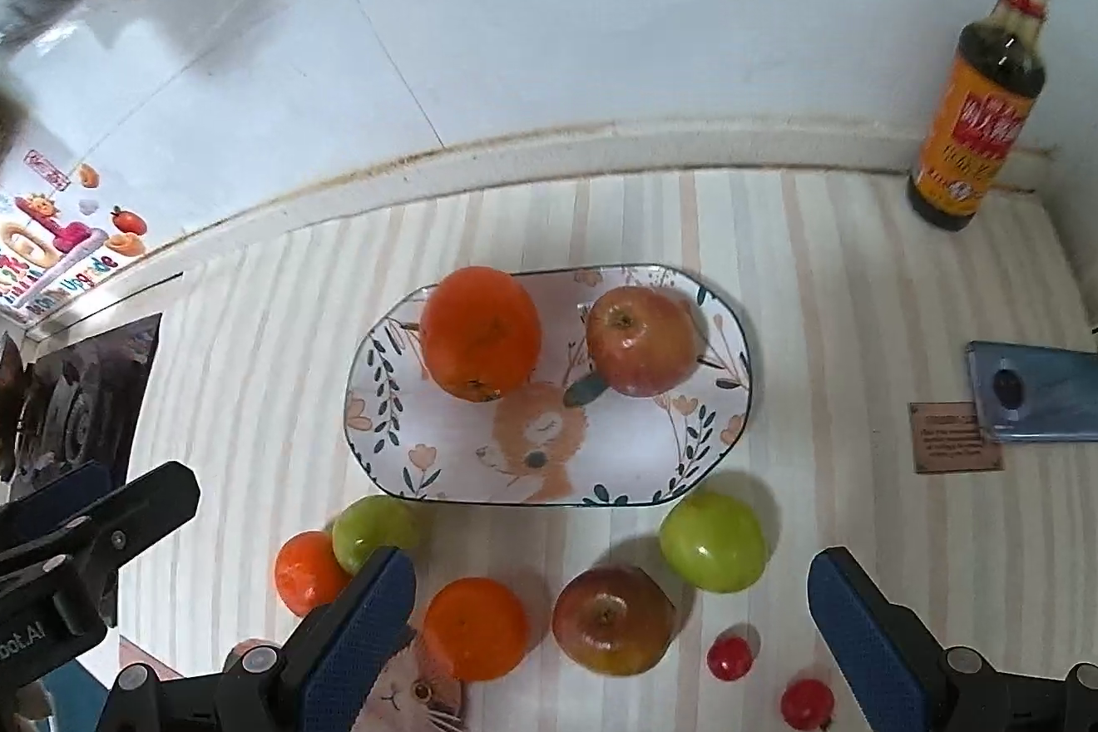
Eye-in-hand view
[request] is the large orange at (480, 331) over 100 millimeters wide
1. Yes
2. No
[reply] 2
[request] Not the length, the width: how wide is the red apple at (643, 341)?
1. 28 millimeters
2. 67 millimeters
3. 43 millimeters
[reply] 2
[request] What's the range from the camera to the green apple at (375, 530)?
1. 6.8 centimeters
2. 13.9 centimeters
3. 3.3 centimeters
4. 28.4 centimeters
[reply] 4
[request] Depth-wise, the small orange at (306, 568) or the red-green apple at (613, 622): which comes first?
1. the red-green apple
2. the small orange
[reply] 1
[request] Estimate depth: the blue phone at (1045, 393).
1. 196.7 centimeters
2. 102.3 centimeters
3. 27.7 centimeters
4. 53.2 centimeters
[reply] 3
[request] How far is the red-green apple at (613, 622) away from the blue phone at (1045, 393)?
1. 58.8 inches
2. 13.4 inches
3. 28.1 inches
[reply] 2
